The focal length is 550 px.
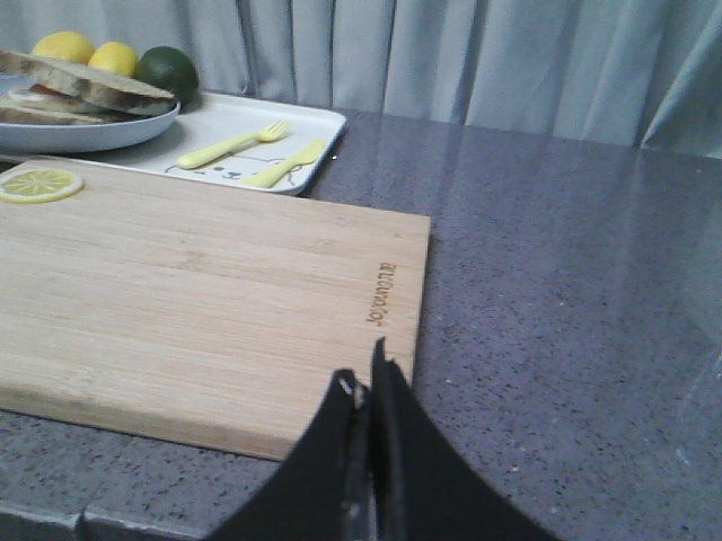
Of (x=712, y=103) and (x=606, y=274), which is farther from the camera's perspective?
(x=712, y=103)

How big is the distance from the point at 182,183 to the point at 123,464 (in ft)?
0.861

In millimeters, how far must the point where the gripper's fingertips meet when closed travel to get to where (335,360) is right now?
158

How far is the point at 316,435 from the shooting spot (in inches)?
3.38

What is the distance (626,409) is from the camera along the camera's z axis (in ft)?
0.940

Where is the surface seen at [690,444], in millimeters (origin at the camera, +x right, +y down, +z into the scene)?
(160, 90, 269)

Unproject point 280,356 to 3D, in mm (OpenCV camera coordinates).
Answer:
(-38, 48, 271)

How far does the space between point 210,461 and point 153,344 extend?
0.068 meters

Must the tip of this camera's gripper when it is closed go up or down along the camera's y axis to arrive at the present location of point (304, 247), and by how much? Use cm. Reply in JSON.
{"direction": "up", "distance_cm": 3.9}

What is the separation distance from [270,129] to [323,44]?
0.186 metres

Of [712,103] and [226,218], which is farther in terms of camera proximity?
[712,103]

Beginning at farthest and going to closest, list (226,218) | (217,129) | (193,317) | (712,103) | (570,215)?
(712,103) > (217,129) > (570,215) > (226,218) > (193,317)

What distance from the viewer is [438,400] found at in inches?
10.93

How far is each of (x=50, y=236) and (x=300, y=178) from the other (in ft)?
0.733

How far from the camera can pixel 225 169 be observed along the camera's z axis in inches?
20.39

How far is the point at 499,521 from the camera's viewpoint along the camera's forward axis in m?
0.063

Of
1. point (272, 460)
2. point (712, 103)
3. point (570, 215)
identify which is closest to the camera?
point (272, 460)

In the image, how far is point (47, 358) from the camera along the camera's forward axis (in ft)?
0.842

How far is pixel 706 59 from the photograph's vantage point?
0.644 metres

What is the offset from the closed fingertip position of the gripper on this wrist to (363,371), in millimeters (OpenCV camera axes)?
(0, 23, 151)

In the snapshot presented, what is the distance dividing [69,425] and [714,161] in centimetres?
75.6

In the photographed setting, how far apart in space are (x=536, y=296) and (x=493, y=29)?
430 mm

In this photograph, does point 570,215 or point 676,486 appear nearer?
point 676,486

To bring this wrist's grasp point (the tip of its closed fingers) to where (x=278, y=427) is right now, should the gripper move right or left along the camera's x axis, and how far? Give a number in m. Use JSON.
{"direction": "left", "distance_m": 0.036}

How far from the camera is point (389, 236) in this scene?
1.302ft

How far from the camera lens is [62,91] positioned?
49.9cm

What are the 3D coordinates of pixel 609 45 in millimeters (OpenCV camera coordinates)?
(297, -250, 661)
